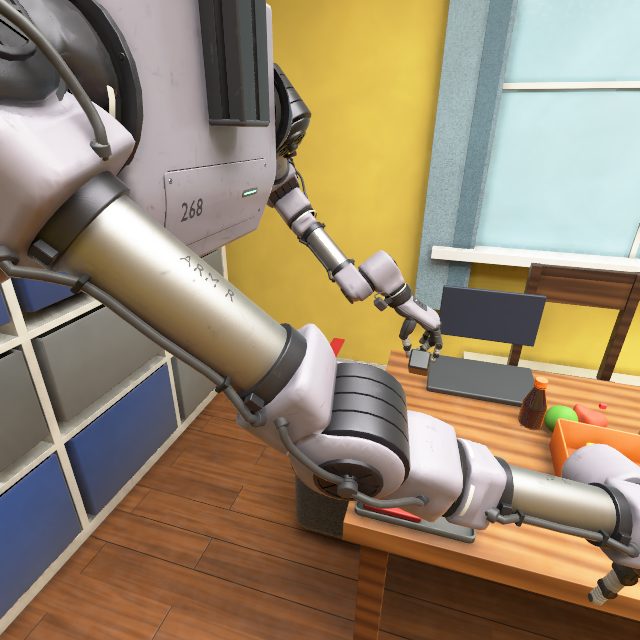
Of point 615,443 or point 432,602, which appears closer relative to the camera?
point 615,443

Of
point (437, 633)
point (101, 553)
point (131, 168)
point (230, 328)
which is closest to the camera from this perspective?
point (230, 328)

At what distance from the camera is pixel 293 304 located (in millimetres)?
2565

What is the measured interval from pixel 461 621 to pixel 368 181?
189.6 cm

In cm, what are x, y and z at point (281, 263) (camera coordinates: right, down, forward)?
(-23.4, -34.3, 247.4)

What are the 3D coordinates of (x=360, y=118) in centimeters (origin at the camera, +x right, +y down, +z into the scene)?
(20.2, -100.3, 202.9)

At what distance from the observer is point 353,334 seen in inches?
99.59

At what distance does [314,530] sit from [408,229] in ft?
4.964

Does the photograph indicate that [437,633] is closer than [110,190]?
No

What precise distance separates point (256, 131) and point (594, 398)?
3.783ft

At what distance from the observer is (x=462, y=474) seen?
33.4cm

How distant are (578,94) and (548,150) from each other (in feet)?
0.751

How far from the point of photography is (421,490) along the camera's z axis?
331 mm

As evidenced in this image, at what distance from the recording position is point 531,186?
1.901 meters

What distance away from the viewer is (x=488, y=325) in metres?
1.217

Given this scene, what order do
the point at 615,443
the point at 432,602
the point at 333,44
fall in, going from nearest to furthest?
the point at 615,443 → the point at 432,602 → the point at 333,44

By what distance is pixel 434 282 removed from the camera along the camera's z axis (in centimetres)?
213.5

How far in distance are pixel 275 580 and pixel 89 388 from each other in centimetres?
93.2

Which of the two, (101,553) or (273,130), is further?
(101,553)

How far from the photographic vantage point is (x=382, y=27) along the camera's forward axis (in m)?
1.852

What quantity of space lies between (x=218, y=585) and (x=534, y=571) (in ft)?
3.654

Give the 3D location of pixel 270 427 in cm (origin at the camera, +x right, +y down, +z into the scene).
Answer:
(-3.6, 7.8, 29.5)

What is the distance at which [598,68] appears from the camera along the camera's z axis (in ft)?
5.463
